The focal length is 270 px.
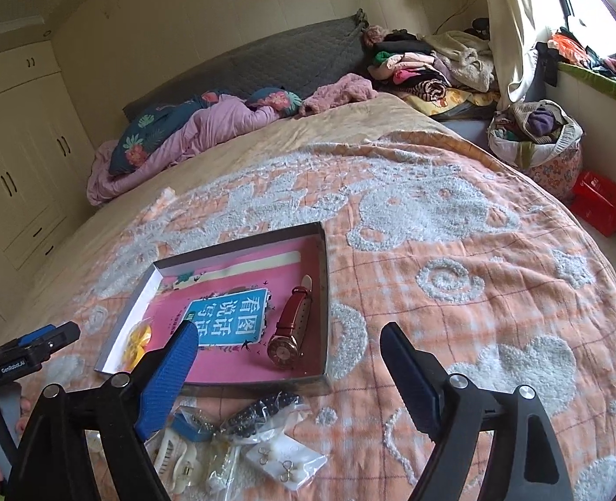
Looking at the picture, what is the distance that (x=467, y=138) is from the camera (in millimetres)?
1217

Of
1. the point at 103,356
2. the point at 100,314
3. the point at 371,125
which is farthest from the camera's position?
the point at 371,125

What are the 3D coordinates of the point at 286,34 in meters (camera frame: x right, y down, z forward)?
(-0.125, -1.608, 1.527)

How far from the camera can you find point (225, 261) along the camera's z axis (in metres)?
0.41

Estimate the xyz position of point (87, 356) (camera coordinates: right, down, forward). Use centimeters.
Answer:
(-37.5, 18.3, 31.9)

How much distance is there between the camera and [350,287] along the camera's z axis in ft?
1.00

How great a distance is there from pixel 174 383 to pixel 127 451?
4.5 cm

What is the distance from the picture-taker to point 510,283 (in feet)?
0.75

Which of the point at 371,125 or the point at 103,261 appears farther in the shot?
the point at 371,125

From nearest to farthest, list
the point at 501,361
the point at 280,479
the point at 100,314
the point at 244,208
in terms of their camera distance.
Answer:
the point at 280,479 < the point at 501,361 < the point at 100,314 < the point at 244,208

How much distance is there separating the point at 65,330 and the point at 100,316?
30.7 centimetres

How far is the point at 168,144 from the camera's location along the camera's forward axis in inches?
52.41

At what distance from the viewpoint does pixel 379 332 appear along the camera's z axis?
24.4cm

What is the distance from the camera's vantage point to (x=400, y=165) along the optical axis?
1.754 feet

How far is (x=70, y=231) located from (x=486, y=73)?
3.38 meters

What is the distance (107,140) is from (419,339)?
10.163ft

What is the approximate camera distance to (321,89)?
4.458 feet

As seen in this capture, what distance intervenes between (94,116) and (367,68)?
8.705 ft

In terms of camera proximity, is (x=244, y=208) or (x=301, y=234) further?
(x=244, y=208)

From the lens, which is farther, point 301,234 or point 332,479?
point 301,234

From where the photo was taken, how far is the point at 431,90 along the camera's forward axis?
1176 mm

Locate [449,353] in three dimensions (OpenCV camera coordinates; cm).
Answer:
(12.9, 9.1, 20.6)

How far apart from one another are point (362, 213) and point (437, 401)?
37.7 centimetres
